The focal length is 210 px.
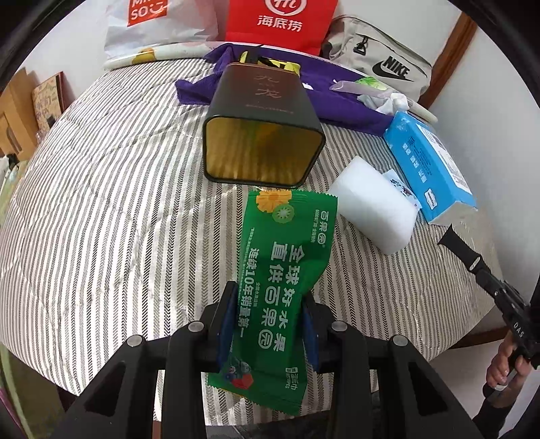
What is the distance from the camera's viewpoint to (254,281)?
0.100m

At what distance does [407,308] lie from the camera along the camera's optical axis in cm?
14.9

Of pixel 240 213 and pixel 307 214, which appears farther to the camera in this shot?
pixel 240 213

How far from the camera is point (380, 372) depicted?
0.201 ft

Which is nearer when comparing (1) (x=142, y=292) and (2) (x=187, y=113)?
(1) (x=142, y=292)

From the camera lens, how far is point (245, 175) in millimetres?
156

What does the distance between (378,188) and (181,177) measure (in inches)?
6.40

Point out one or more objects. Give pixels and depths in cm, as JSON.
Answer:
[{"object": "green wet-wipe packet", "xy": [287, 257], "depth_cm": 9.9}, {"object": "dark tin box", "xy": [263, 135], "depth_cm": 12.0}, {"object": "striped bed cover", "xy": [101, 202], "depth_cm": 13.2}, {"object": "purple cloth", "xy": [337, 101], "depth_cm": 20.8}, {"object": "white foam block", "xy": [371, 209], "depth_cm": 14.5}]

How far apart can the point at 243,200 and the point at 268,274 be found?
0.077 meters

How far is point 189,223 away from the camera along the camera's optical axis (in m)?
0.141

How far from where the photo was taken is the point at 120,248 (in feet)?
0.400

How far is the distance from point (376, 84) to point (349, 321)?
429 millimetres

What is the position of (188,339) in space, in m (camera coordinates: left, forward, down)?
(0.030, 0.068, 0.040)

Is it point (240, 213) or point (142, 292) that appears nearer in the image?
point (142, 292)

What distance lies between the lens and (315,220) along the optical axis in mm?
100

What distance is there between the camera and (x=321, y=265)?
99 mm

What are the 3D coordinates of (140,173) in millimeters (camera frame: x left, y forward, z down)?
(109, 150, -53)

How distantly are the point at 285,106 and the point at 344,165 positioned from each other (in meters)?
0.109
